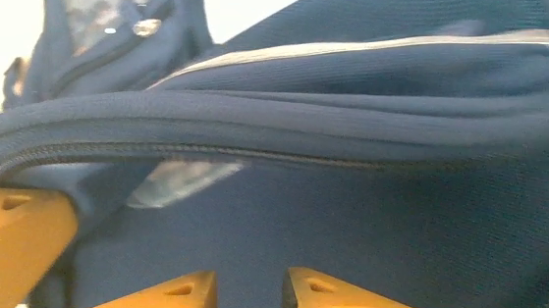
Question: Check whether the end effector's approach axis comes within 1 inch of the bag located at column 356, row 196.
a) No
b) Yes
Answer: a

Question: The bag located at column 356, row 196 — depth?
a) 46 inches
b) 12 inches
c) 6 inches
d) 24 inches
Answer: c

